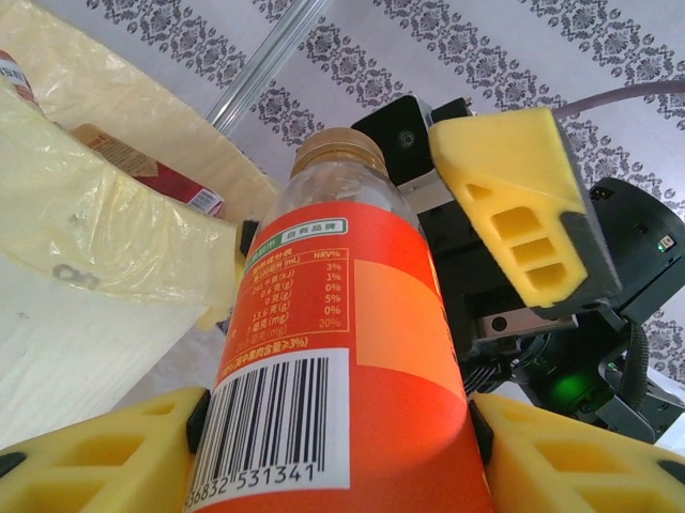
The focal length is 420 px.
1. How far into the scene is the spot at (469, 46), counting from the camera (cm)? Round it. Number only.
66
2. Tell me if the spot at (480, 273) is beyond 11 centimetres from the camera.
Yes.
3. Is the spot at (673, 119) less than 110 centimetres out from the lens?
Yes.
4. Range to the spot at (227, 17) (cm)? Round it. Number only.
61
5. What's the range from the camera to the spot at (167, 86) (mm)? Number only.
621
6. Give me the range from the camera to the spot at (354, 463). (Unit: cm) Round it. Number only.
6
